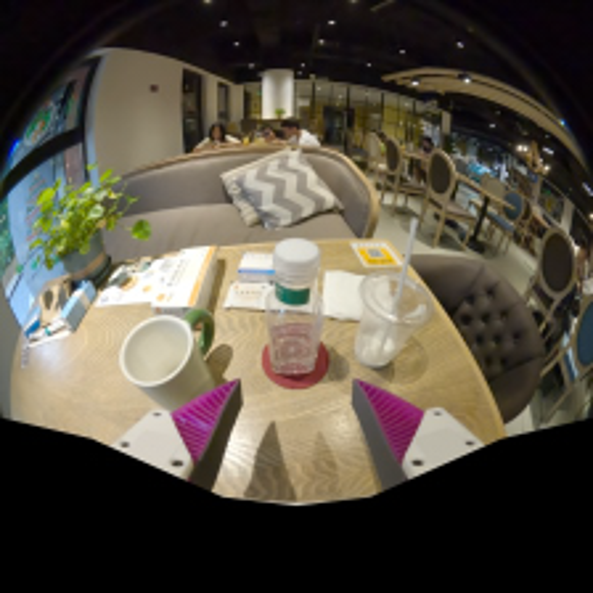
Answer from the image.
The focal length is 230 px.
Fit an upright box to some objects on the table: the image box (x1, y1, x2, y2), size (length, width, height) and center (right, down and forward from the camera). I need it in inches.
- clear plastic cup: [355, 273, 434, 368]; [3.2, 2.7, 4.3]; [4.2, 1.5, 10.6] in

